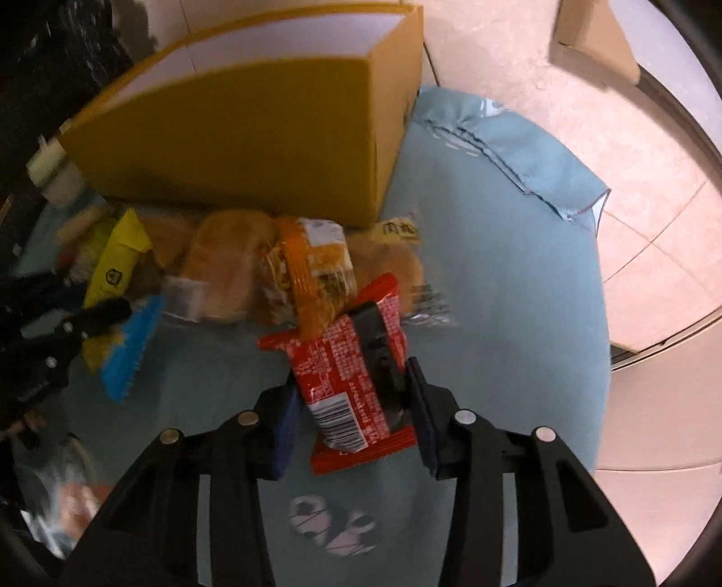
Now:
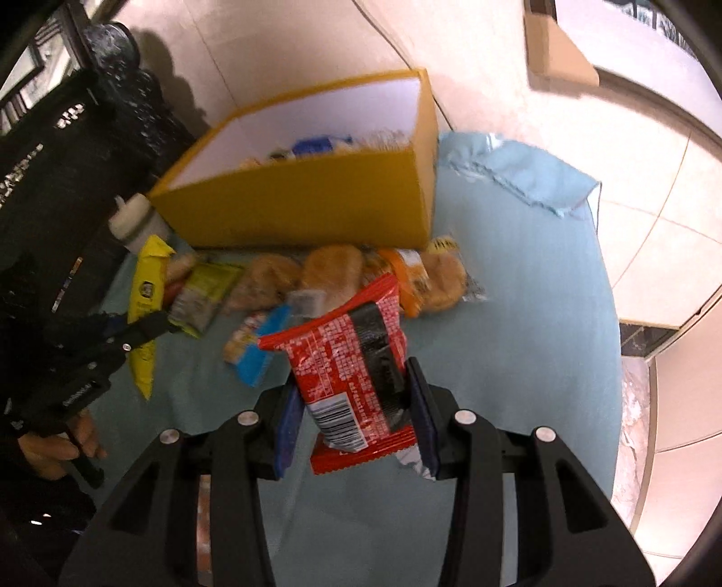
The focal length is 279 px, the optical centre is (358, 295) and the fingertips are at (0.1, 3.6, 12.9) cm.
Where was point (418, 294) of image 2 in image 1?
[326, 298]
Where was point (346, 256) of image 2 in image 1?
[248, 230]
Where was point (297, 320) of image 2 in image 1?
[168, 320]
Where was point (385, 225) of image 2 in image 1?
[321, 185]
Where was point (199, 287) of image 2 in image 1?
[94, 250]
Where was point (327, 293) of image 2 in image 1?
[211, 286]
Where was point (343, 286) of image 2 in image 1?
[233, 276]
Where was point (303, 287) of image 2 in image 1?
[182, 272]
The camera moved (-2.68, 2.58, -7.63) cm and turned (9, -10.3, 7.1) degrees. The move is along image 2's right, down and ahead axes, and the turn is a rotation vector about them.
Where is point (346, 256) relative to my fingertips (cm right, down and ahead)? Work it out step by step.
Match in image 1: (248, 230)
Lens distortion: too large to triangulate
Estimated depth: about 23.3 cm
Right of the camera = (x - centre x) * depth / focal length = (346 - 358) * 23.3 / 279 = -1.0 cm
Down from the camera = (y - centre y) * depth / focal length = (256 - 295) * 23.3 / 279 = -3.3 cm
Offset = (right, down, depth) - fingertips = (-1.0, -3.3, 23.3) - (0.1, 3.6, 12.9) = (-1.1, -6.9, 10.4) cm
Would the fingertips close on that exact spot? no
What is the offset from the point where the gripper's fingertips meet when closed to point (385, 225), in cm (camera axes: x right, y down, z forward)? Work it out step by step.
Match in image 1: (321, 185)
Lens distortion: too large to triangulate
Estimated depth: about 22.5 cm
Right of the camera: about 2.2 cm
Down from the camera: about -5.8 cm
Offset = (right, down, depth) - fingertips = (2.2, -5.8, 22.5) - (0.1, 3.6, 12.9) = (2.1, -9.4, 9.6) cm
Would the fingertips close on that exact spot? no
